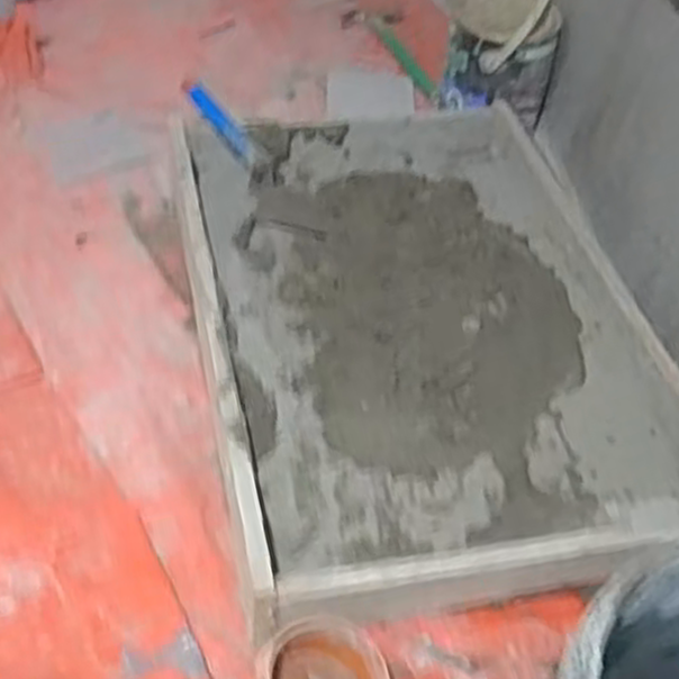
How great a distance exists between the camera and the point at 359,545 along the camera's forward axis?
2.935ft

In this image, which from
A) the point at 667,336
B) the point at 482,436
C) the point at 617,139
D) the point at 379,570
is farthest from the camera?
the point at 617,139

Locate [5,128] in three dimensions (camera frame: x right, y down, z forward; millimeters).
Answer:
(-517, -325, 1350)

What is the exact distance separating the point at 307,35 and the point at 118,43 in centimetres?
33.8

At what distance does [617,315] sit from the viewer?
1089mm

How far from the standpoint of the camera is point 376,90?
1.51 m

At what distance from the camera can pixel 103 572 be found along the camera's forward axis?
871mm

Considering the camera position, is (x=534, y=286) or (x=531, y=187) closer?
(x=534, y=286)

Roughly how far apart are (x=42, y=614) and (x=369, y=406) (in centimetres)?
40.8

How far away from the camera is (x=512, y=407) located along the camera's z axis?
1012mm

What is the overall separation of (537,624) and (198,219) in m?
0.61

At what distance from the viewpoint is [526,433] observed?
3.258 ft

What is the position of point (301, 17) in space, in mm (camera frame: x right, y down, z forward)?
(-71, -589, 1639)

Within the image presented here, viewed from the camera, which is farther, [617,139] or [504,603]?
[617,139]

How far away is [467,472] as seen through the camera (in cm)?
93.7

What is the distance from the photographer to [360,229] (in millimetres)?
1207

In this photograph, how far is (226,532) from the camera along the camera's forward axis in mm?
913

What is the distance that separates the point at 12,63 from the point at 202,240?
589mm

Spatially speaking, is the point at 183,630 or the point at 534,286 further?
the point at 534,286

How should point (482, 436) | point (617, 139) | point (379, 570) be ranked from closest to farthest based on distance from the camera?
point (379, 570) → point (482, 436) → point (617, 139)

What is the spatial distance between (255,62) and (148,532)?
0.94m

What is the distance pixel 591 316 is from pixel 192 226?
0.51m

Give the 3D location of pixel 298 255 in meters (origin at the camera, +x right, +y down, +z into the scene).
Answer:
(-0.056, -0.111, 1.187)
